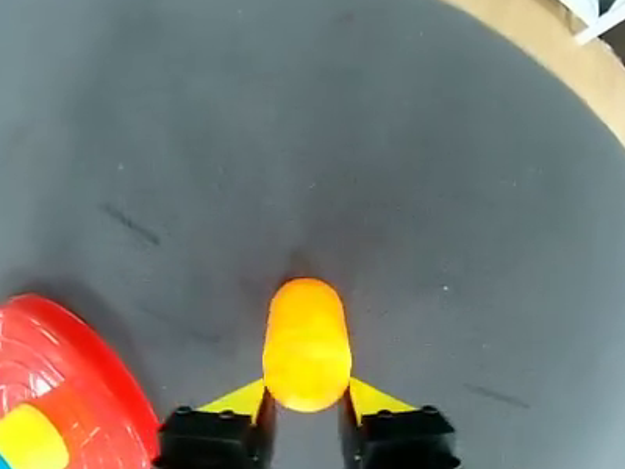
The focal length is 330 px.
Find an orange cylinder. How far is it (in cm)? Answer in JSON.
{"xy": [308, 350], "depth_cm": 10.9}
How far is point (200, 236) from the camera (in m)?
0.15
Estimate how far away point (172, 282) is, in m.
0.15
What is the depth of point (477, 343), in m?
0.16
